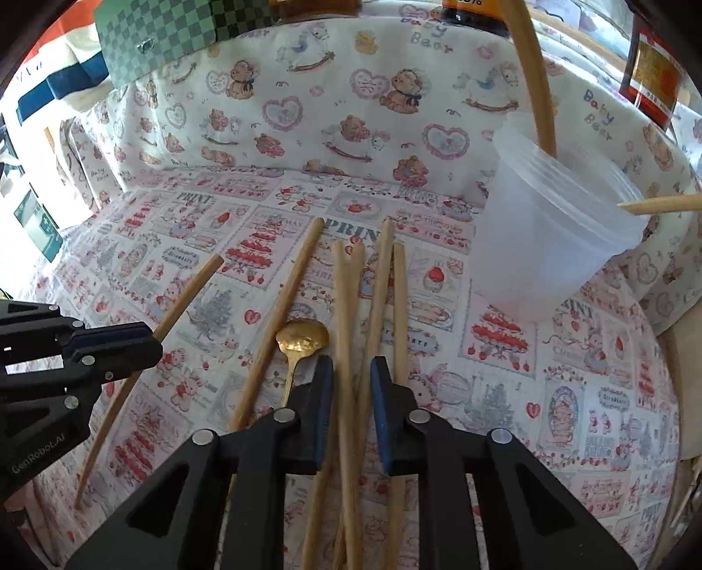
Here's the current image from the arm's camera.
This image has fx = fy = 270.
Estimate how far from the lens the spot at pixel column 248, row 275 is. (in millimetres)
173

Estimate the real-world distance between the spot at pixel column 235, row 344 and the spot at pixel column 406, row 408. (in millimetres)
106

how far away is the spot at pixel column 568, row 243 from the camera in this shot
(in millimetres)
90

